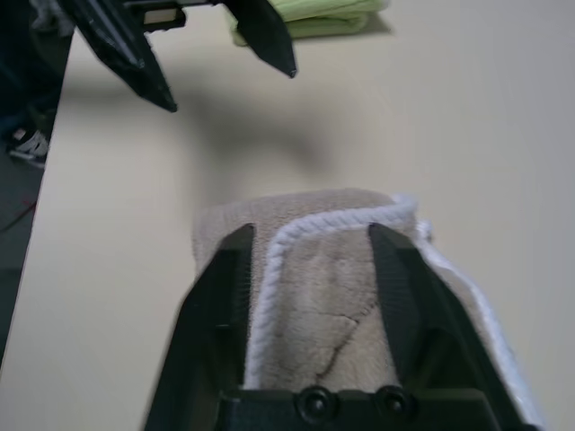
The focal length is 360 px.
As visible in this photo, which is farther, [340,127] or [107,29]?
[340,127]

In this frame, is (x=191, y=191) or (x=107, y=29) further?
(x=191, y=191)

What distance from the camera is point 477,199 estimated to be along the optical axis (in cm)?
25.7

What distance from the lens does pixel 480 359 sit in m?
0.07

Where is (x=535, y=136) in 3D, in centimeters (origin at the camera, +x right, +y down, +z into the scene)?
(21.1, -6.6, 29.3)

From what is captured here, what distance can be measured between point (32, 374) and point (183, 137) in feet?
0.62

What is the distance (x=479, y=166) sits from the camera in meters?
0.28

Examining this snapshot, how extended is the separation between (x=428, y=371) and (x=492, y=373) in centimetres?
1.8

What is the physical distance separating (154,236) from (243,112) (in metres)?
0.13

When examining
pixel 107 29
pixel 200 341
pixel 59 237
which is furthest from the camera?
pixel 59 237

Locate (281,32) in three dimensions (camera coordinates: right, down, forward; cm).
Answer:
(-0.1, -11.0, 21.3)

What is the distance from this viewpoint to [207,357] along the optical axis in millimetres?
75

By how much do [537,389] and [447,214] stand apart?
11.5cm

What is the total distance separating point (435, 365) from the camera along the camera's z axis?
85 mm

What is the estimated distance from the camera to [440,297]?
9.0 cm

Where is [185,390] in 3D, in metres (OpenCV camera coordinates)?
(-0.018, 0.033, 0.065)

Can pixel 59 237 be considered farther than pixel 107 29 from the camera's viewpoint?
Yes

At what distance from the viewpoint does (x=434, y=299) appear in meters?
0.09

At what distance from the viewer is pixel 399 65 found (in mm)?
341

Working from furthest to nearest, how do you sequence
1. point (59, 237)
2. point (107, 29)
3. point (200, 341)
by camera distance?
point (59, 237)
point (107, 29)
point (200, 341)

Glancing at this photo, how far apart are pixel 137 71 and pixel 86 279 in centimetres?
13.7

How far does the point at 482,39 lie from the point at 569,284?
271mm

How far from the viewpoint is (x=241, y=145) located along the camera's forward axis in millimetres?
288
